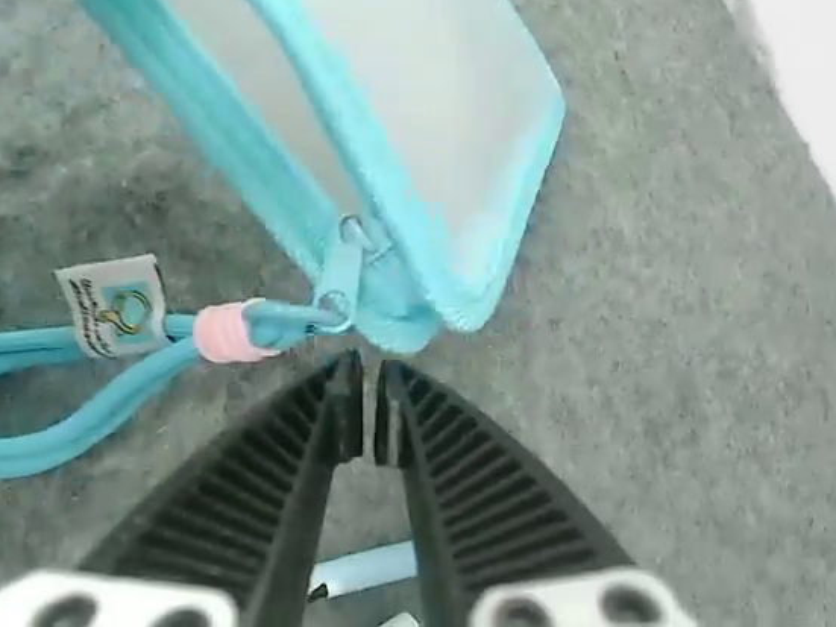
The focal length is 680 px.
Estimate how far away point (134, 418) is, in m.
0.211
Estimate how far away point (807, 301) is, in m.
0.357
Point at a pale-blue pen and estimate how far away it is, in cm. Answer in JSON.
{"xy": [364, 568], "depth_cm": 22.4}
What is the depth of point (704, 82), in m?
0.368
